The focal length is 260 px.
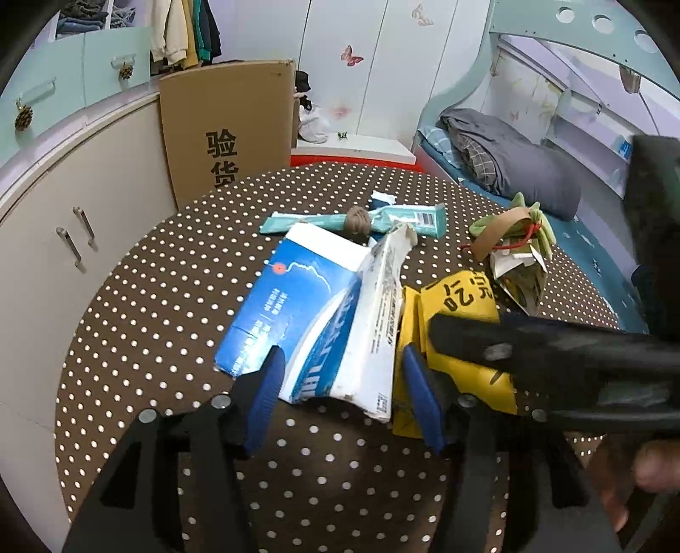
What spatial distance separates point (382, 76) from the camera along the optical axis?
1132 millimetres

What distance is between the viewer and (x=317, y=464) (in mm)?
100

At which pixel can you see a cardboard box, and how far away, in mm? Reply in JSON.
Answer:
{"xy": [229, 127], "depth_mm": 672}

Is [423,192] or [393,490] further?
[423,192]

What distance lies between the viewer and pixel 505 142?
100.3 cm

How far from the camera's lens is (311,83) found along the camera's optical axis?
1125mm

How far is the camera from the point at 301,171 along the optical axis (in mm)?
275

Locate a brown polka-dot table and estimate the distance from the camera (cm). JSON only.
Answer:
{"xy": [148, 323], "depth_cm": 13.0}

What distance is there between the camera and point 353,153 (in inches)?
47.75

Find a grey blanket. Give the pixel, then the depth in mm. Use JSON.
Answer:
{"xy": [510, 161], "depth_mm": 951}

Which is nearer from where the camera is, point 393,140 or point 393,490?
point 393,490

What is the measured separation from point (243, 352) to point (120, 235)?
68.9cm

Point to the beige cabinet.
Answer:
(98, 182)

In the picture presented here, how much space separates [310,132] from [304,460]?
4.477 feet

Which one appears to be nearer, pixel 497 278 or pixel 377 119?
pixel 497 278

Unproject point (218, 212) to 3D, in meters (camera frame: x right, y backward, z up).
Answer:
(-0.110, -0.209, 0.064)

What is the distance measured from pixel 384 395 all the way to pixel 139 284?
0.176m

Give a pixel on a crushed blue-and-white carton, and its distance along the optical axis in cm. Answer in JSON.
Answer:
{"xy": [314, 314], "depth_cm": 13.9}

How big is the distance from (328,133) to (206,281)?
132.9cm

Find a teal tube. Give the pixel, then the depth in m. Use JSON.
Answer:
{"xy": [382, 217], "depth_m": 0.197}

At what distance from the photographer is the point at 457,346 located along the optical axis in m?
0.092

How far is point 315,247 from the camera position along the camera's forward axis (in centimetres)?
16.2

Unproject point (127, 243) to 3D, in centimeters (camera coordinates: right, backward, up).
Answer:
(-60.9, -55.0, 11.4)
